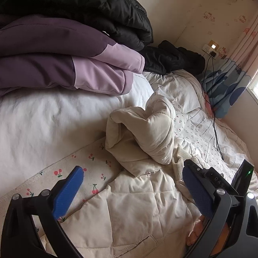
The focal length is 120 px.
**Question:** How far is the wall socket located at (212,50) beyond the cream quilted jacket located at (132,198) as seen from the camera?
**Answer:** Measured from the camera, the wall socket located at (212,50) sits behind the cream quilted jacket located at (132,198) by 441 mm.

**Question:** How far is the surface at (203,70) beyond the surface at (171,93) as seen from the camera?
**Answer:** Measured from the camera, the surface at (203,70) sits behind the surface at (171,93) by 145 mm.

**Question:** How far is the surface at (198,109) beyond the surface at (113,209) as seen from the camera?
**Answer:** Measured from the camera, the surface at (198,109) sits behind the surface at (113,209) by 485 mm.

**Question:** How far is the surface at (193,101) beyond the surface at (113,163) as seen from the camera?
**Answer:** Measured from the camera, the surface at (193,101) sits behind the surface at (113,163) by 412 mm.

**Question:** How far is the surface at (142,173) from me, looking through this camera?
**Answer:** Measured from the camera, the surface at (142,173) is 198 mm away.

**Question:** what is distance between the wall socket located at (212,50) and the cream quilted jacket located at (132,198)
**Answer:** In the real scene, the wall socket located at (212,50) and the cream quilted jacket located at (132,198) are separated by 1030 mm, point to point.

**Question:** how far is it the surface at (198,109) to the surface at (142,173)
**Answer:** The Euclidean distance from the surface at (198,109) to the surface at (142,173) measures 604 mm.

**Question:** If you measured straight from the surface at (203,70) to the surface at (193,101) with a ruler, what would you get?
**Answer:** The distance separating the surface at (203,70) and the surface at (193,101) is roughly 343 mm.

